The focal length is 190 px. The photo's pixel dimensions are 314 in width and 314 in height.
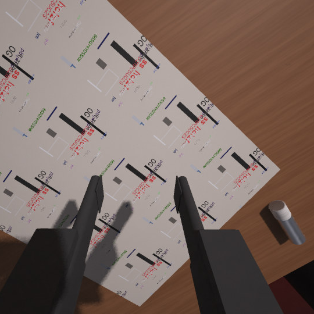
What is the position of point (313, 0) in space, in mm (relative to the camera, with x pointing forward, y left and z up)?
(152, -118, 119)

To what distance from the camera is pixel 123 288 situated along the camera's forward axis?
0.202 meters

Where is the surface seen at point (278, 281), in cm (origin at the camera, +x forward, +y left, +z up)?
(145.7, -88.8, -91.5)

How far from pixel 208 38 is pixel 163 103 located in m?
0.059

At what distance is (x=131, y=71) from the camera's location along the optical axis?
14.5cm

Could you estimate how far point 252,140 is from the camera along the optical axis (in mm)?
176

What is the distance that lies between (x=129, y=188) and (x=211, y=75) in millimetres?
119

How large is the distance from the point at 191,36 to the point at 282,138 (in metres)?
0.120

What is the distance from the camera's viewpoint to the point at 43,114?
5.64 inches

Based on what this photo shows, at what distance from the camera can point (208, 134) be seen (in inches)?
6.63

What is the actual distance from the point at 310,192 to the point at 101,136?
0.212 m

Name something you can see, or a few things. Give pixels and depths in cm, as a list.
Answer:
- battery [287,222]: 18.9 cm

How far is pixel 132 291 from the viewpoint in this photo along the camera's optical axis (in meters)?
0.205

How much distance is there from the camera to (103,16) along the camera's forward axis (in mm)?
132

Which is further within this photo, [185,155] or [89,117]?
[185,155]

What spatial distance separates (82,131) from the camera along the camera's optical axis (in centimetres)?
15.2

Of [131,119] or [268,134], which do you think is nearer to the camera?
[131,119]
